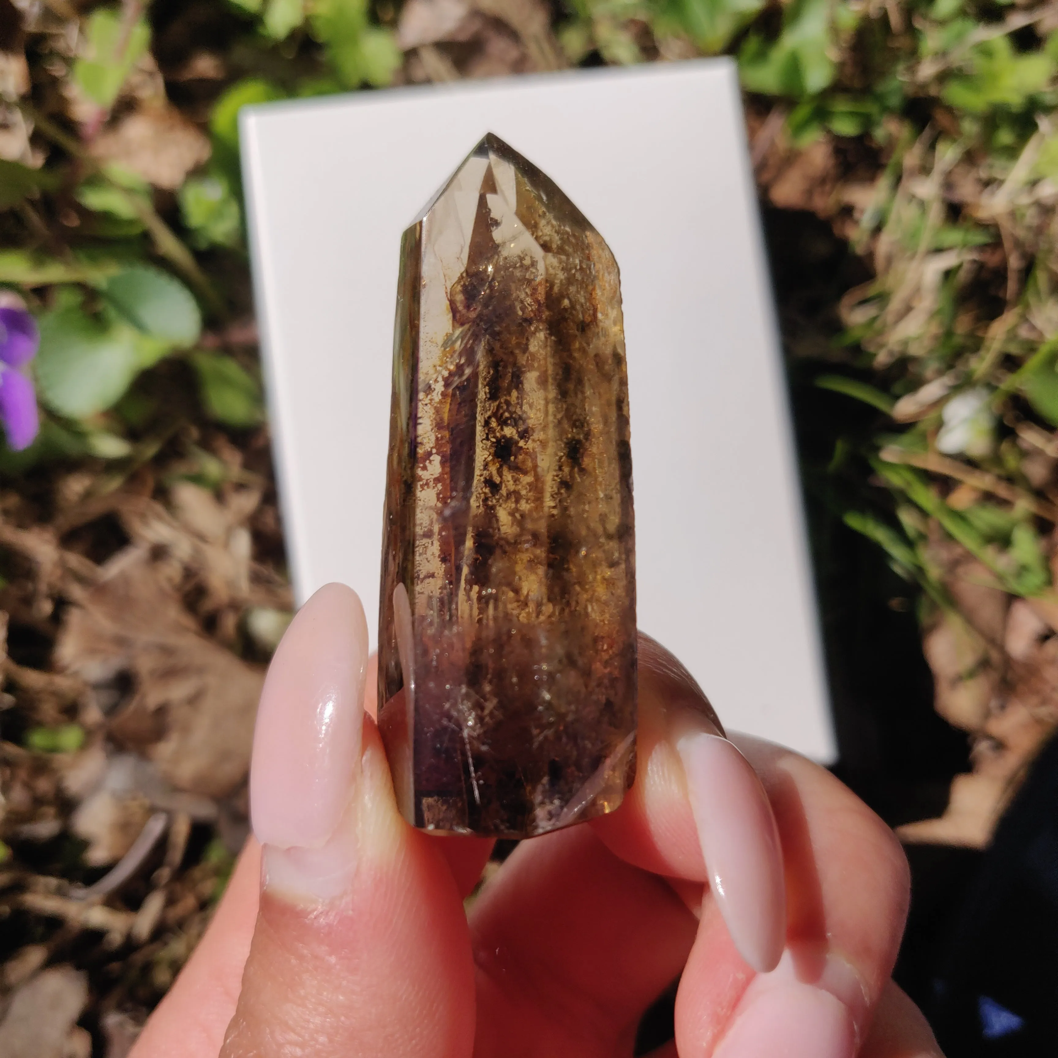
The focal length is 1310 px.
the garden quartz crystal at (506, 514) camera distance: 12.0 centimeters
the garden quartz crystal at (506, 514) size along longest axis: 6.4 centimeters
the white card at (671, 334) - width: 8.9 centimeters
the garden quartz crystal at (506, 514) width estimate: 2.2 centimeters
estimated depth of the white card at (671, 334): 18.4 centimeters
